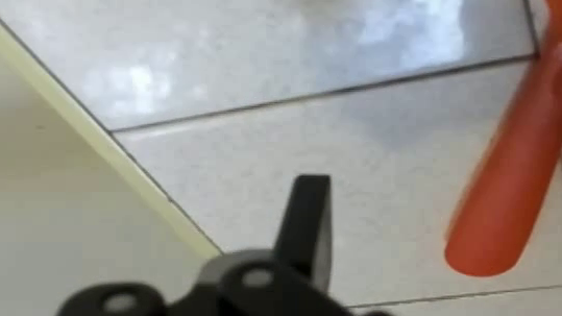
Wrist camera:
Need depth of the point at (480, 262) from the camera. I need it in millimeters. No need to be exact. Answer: 213 millimetres
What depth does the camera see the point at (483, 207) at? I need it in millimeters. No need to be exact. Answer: 195 millimetres
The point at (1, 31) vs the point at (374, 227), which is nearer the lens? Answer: The point at (1, 31)
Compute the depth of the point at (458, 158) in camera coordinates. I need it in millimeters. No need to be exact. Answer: 189 millimetres
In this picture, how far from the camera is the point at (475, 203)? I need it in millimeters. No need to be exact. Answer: 197 millimetres
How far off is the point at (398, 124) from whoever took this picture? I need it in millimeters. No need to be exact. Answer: 181 millimetres
